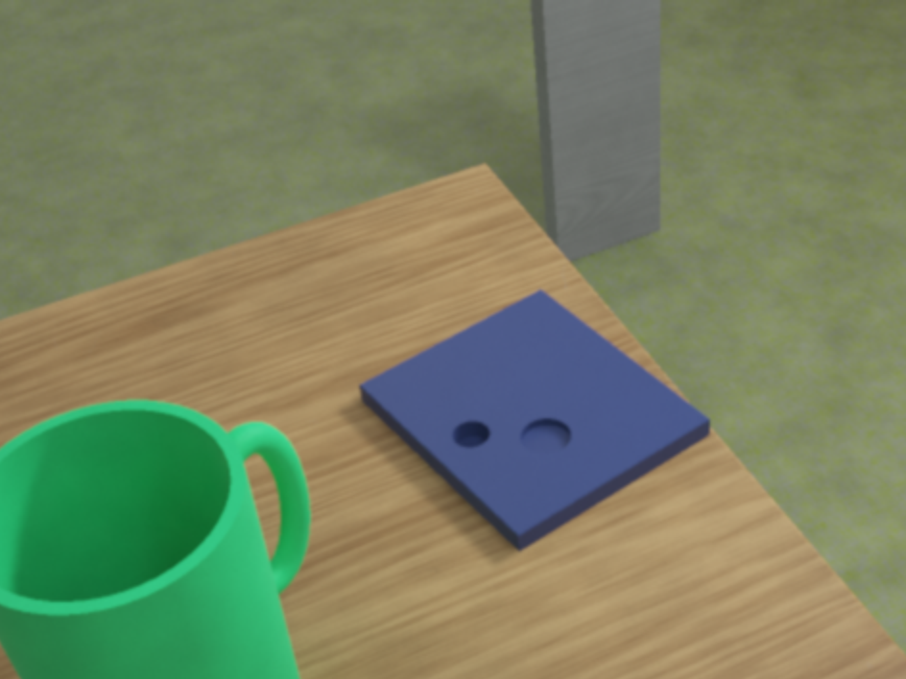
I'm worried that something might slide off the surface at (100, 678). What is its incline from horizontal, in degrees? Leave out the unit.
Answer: 89
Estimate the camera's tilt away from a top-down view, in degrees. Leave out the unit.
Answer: 50
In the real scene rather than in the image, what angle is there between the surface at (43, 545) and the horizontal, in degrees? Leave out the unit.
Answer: 89
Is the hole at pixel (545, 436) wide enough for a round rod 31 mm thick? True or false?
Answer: false
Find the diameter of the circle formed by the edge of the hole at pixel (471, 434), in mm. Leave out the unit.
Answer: 15
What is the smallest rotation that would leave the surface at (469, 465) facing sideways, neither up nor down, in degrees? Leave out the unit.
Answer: 90
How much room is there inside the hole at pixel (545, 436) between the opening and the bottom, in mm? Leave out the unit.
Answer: 4
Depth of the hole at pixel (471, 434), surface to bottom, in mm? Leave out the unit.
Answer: 8
